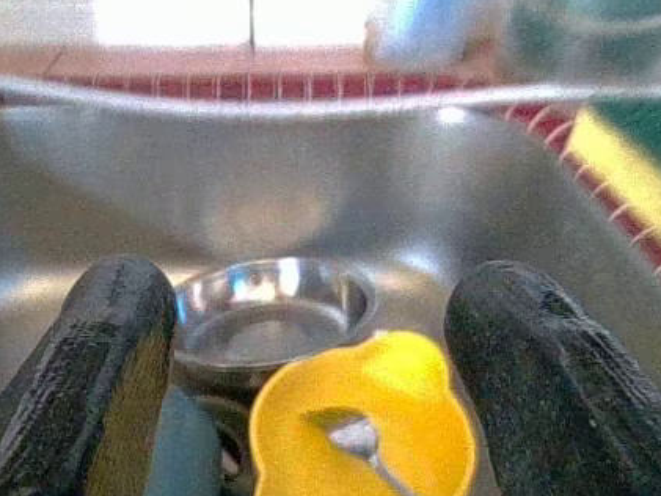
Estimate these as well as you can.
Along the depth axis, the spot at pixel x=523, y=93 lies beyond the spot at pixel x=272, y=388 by 0.060 meters.
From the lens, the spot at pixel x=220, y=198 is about 0.417 meters away.
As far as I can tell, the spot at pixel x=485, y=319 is 0.095 meters from the camera.
